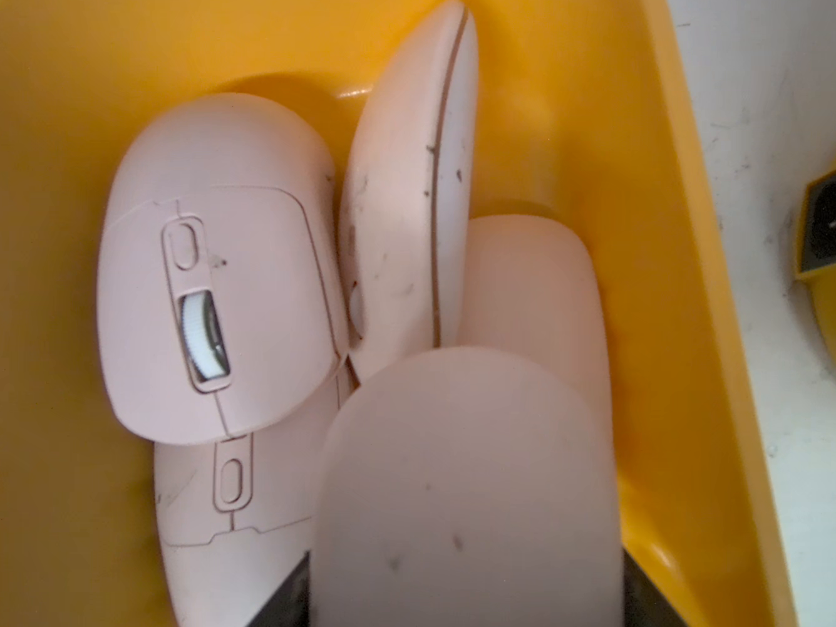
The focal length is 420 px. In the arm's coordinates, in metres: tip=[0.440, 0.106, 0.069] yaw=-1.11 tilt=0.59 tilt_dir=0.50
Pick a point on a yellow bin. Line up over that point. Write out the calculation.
Yellow bin: at (33, 277)
Spot straight below the gripper: (469, 562)
Error right in the image ≈ -0.105 m
Error up in the image ≈ 0.060 m
Image right, in the arm's axes = (cos(yaw), sin(yaw)) = (cos(-1.11), sin(-1.11)) = (0.445, -0.896)
Image up, in the arm's axes = (-sin(yaw), cos(yaw)) = (0.896, 0.445)
Move = error right * image right + error up * image up = -0.105 * (0.445, -0.896) + 0.060 * (0.896, 0.445) = (0.007, 0.121) m
Goal = tip + move = (0.440, 0.106) + (0.007, 0.121) = (0.447, 0.227) m
Distance to move = sqrt(0.007^2 + 0.121^2) = 0.121 m
Lined up before moving (within 0.02 m)? 0.121 >= 0.02, so no
